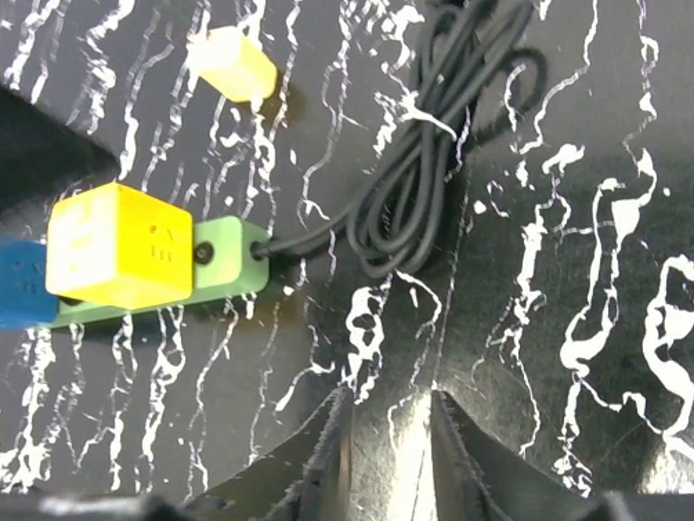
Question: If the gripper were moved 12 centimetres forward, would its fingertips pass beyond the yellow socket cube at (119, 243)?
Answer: no

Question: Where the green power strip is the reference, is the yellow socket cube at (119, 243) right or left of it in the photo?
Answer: left

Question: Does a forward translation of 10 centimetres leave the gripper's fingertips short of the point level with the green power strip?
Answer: yes

